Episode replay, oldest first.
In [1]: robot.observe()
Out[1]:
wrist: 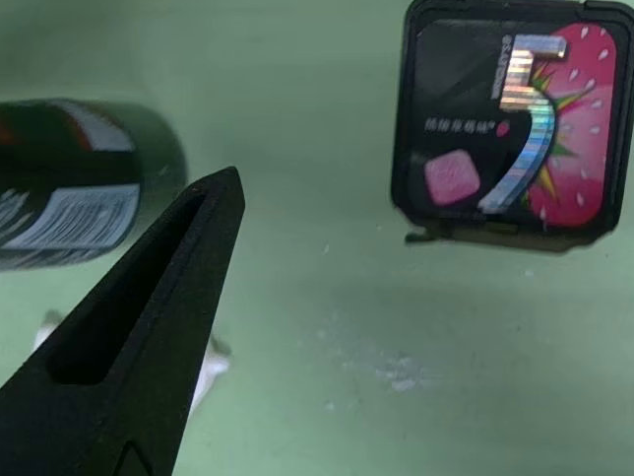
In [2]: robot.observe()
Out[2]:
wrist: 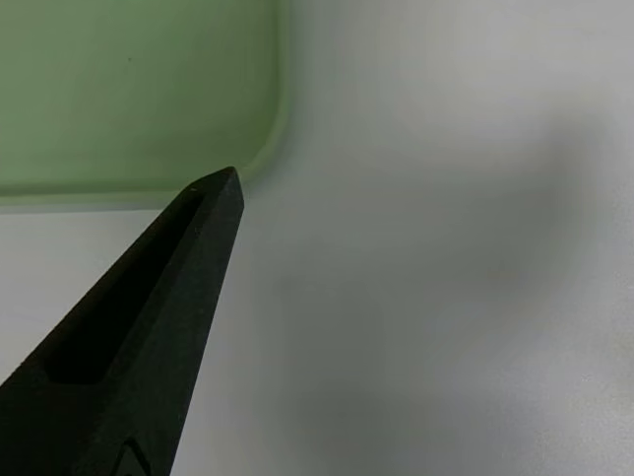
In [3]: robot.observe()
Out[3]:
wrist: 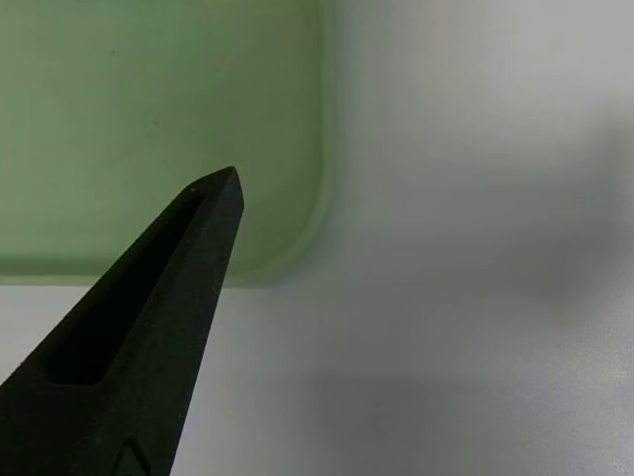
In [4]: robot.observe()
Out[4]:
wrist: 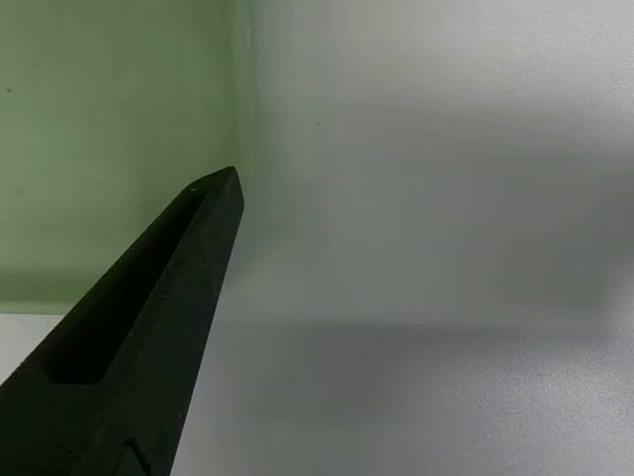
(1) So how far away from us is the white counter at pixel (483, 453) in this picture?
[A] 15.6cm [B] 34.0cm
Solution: A
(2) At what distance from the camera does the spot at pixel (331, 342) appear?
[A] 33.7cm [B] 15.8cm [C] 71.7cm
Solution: B
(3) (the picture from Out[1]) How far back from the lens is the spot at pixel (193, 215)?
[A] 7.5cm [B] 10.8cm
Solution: B
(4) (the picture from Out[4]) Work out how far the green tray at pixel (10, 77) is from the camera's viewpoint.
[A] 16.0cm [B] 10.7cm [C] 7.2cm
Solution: A
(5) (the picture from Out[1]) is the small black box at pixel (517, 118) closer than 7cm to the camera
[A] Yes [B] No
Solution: B
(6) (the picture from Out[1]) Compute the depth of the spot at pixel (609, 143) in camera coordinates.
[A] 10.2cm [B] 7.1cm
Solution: A
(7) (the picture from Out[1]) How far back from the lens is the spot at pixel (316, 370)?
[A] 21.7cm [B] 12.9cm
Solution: A
